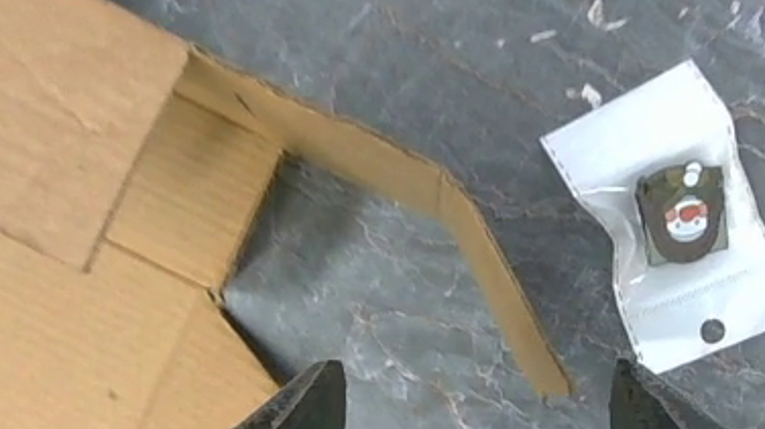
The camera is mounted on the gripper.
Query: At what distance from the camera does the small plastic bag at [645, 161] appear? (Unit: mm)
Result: 232 millimeters
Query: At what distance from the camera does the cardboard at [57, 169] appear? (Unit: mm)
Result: 151 millimeters
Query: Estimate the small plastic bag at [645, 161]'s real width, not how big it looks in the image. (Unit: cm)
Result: 4.4 centimeters
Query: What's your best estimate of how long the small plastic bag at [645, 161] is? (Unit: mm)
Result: 83 millimeters
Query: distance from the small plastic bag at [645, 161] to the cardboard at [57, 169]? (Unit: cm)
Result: 15.2 centimeters
